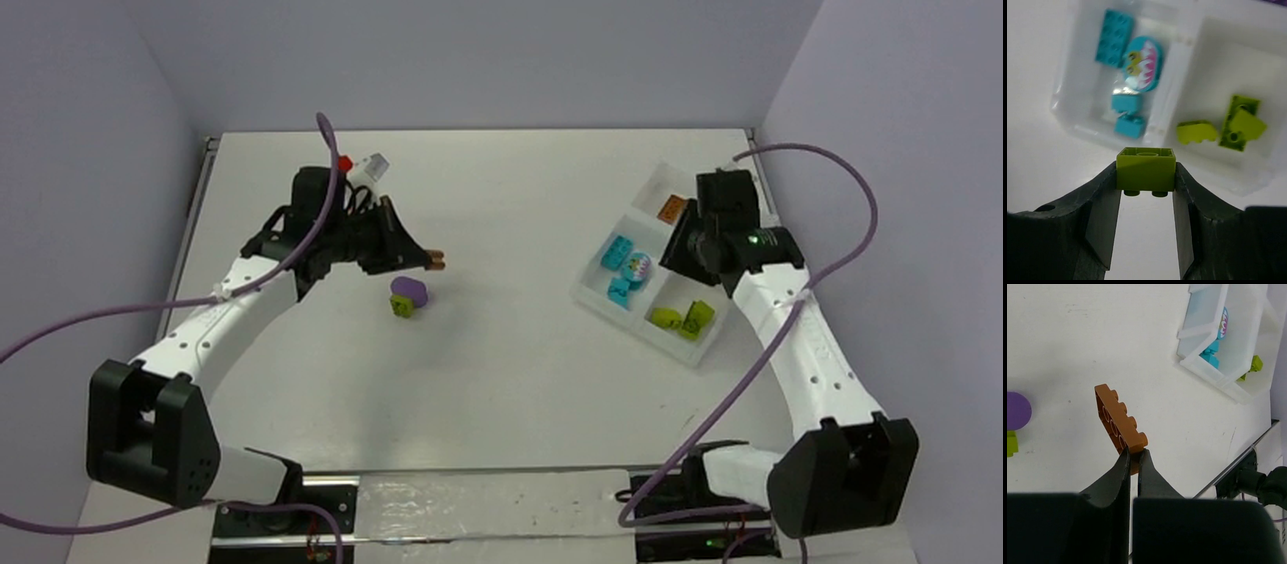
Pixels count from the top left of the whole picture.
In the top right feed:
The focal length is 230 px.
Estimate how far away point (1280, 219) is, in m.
0.03
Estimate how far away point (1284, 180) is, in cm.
28.9
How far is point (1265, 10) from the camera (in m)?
0.18
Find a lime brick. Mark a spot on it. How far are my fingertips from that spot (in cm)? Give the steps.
Where the fingertips would meet: pixel (1147, 167), depth ≈ 14.9 cm
Lime brick: pixel (1146, 169), depth ≈ 12.1 cm
Forward = object depth - fingertip depth = 12.1 - 14.9 = -2.8 cm
Right of the fingertips ≈ 0.1 cm
Down from the fingertips ≈ -0.3 cm
Total distance = sqrt(forward^2 + right^2 + down^2) = sqrt((-2.8)^2 + 0.1^2 + (-0.3)^2) = 2.8 cm
